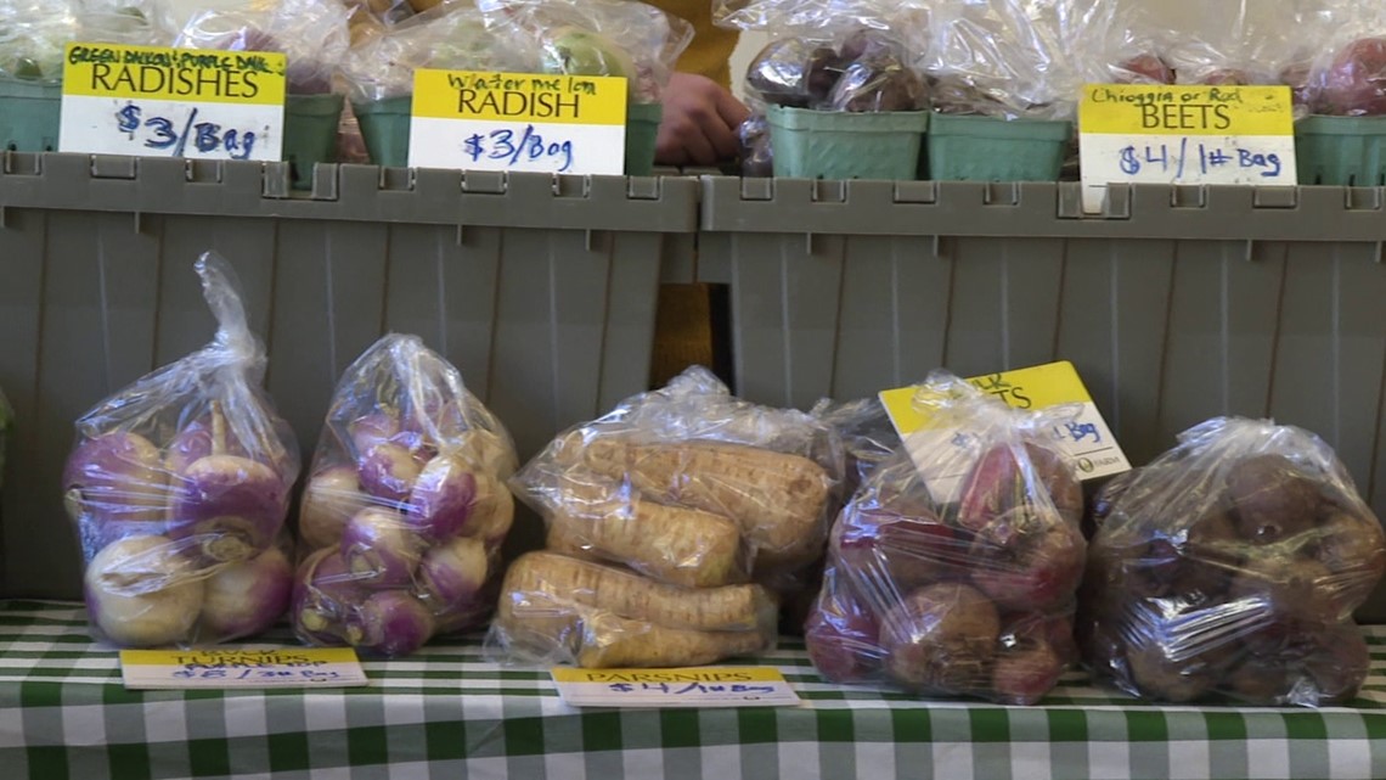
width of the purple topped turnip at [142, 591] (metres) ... 0.08
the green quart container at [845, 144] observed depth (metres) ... 1.82
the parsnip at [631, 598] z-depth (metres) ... 1.72
